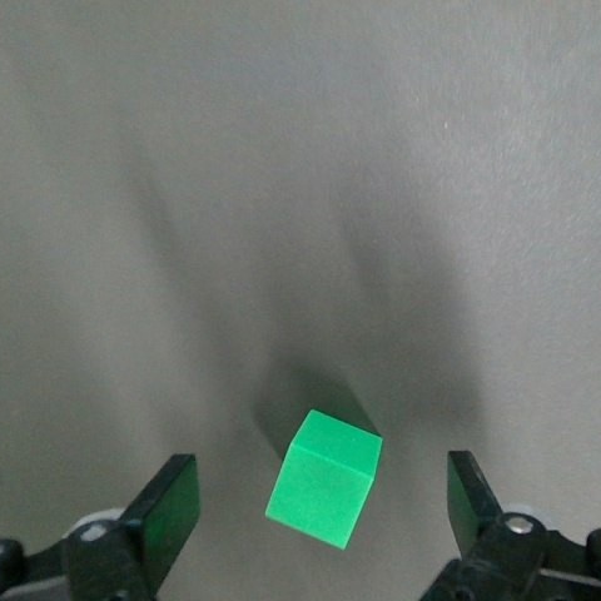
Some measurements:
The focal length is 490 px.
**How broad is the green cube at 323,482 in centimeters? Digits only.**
3.5

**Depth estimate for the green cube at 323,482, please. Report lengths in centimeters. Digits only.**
19.0

